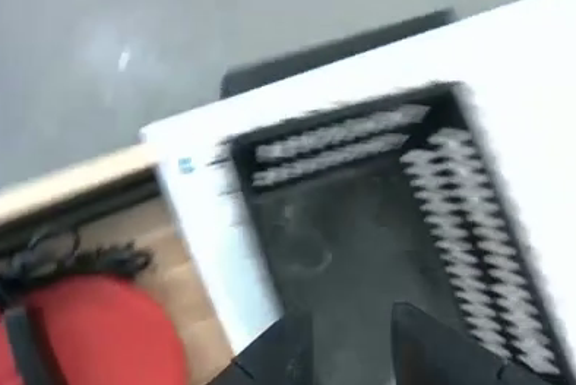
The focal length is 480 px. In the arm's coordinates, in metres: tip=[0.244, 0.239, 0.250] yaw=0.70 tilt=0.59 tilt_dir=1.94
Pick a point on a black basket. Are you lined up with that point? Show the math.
Black basket: pixel (423, 232)
Where the gripper would land: (279, 329)
Gap right in the picture ≈ 0.074 m
Gap up in the picture ≈ 0.051 m
Picture right, in the arm's axes = (cos(yaw), sin(yaw)) = (cos(0.70), sin(0.70)) = (0.765, 0.644)
Picture up, in the arm's axes = (-sin(yaw), cos(yaw)) = (-0.644, 0.765)
Move = gap right × picture right + gap up × picture up = 0.074 × (0.765, 0.644) + 0.051 × (-0.644, 0.765) = (0.024, 0.087) m
Target = tip + move = (0.244, 0.239) + (0.024, 0.087) = (0.268, 0.326) m
Length of the move = √(0.024² + 0.087²) = 0.090 m
Lined up (within 0.02 m)? 0.090 ≥ 0.02, so no
